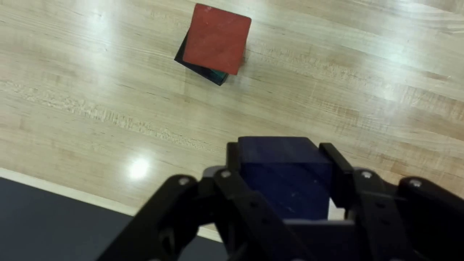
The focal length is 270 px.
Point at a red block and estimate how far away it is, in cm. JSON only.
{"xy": [219, 27], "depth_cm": 22.8}
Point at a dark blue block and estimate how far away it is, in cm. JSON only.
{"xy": [285, 169], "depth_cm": 13.9}
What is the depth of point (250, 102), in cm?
40.3
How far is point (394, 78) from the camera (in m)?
0.380
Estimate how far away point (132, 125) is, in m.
0.425
